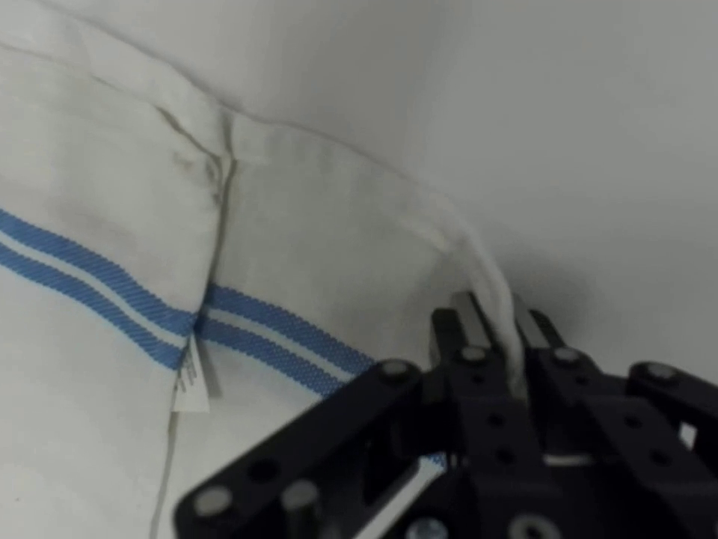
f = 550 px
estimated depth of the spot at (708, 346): 0.157 metres
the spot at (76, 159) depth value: 0.199 metres
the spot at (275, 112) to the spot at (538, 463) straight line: 0.130 metres
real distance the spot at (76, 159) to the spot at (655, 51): 0.187 metres
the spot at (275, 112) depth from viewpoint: 0.173 metres
